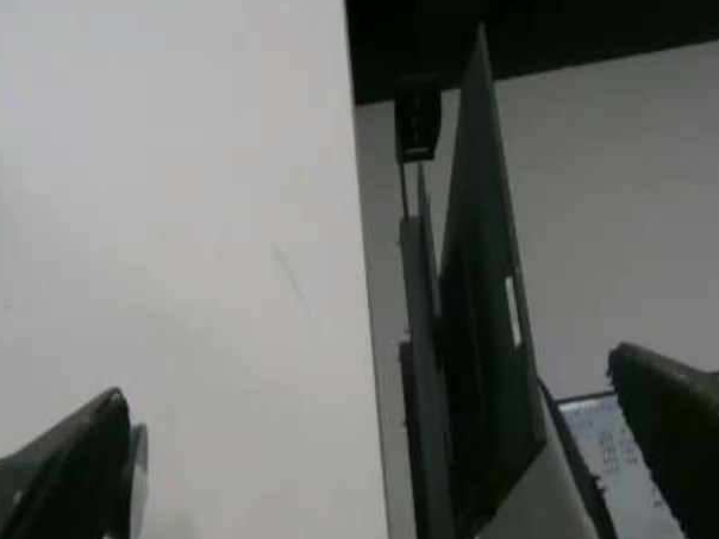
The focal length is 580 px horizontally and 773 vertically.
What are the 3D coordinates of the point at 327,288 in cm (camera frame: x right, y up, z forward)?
(-4.9, -2.3, 88.2)

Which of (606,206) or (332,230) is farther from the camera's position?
(606,206)

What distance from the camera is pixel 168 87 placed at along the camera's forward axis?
39.87 inches

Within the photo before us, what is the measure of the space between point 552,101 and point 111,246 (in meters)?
2.782

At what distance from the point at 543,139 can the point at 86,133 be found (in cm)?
261.6

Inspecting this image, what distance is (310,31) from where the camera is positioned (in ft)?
3.373

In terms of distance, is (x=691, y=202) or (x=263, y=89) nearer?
(x=263, y=89)

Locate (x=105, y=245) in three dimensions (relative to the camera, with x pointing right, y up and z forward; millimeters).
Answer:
(-418, 29, 925)

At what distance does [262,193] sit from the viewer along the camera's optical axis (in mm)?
937

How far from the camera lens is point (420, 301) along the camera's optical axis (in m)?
0.987

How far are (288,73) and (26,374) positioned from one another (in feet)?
1.858

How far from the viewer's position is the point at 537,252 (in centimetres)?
297.3

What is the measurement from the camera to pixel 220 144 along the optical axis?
0.970 meters

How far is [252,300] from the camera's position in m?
0.882

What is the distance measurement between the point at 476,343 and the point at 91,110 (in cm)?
73.6

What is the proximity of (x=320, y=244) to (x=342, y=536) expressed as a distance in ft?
1.085

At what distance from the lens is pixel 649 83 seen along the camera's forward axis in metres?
3.216

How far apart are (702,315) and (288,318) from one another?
259.8 centimetres

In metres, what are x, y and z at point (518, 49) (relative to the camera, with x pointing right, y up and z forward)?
(0.832, 0.865, 3.194)

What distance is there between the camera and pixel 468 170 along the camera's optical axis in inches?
39.21

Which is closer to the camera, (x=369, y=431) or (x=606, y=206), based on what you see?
(x=369, y=431)
